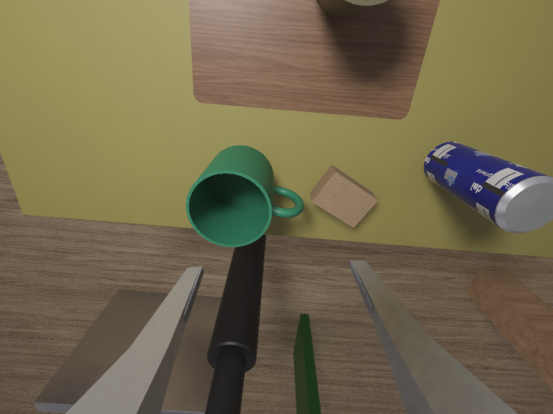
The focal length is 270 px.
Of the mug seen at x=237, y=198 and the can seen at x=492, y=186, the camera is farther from the mug.
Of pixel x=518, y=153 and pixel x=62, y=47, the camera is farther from pixel x=518, y=153.
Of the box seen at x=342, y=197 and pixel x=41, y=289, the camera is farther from pixel x=41, y=289.
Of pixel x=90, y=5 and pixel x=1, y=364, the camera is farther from pixel x=1, y=364.
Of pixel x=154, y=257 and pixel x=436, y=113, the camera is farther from pixel x=154, y=257.
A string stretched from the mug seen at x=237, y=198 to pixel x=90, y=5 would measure 25 cm.
